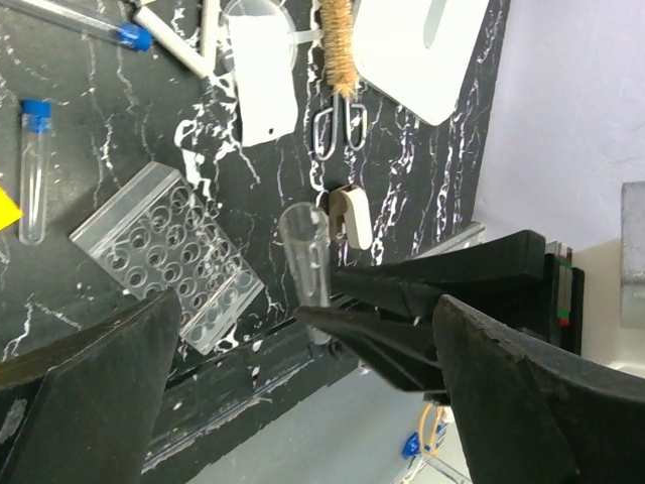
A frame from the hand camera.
Query: where's the blue-capped test tube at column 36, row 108 relative to the fingertips? xyz in m, axes x right, y down, z forward
Result: (-0.147, -0.093, 0.087)
